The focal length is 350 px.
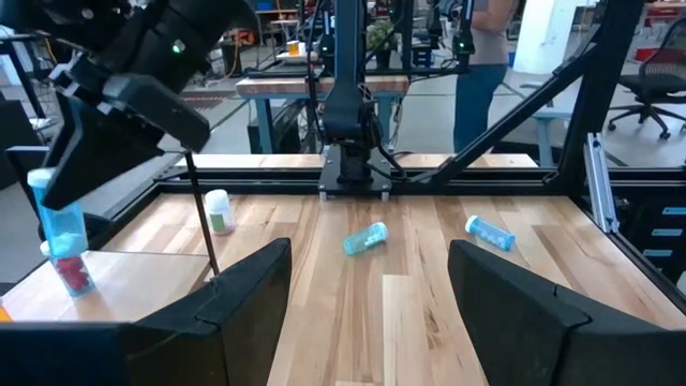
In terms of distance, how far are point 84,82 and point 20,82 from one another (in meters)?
4.628

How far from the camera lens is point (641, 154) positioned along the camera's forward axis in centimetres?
264.7

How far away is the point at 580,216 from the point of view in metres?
0.529

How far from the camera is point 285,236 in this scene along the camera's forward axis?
1.688ft

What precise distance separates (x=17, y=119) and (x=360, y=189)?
3289 millimetres

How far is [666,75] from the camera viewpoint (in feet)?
9.807

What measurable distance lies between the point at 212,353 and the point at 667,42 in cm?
426.3

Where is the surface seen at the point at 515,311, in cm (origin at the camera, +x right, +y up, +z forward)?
(3.6, -2.5, 7.4)

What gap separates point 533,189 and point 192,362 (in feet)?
2.082

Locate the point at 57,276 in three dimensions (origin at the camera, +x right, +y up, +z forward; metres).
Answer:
(-0.322, -0.090, 0.384)

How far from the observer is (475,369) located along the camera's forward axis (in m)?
0.316

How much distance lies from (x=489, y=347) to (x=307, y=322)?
12.37 inches

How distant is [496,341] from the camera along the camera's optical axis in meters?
0.081

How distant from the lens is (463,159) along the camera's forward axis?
1.853ft

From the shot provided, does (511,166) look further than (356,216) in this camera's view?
Yes

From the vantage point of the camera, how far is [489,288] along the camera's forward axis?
0.273 ft

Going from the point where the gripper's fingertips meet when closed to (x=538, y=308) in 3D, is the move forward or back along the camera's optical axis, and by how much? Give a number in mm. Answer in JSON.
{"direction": "back", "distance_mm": 43}

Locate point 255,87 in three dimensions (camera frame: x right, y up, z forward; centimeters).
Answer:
(-40.2, 48.6, 155.4)

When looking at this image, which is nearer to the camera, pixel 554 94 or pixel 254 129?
pixel 554 94

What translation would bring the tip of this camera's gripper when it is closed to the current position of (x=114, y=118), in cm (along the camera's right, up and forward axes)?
(-16.5, 7.1, 12.1)

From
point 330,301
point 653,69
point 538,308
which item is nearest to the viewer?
point 538,308

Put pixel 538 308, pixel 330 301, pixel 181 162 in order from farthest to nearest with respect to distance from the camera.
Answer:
pixel 181 162 > pixel 330 301 > pixel 538 308

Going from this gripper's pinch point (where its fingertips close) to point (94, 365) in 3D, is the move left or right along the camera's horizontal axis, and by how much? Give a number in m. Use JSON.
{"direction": "left", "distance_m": 0.035}

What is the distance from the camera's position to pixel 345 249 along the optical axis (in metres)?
0.471

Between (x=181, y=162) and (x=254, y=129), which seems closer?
(x=181, y=162)

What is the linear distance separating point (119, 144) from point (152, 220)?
0.370 metres

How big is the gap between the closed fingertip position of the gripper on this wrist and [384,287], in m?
0.319
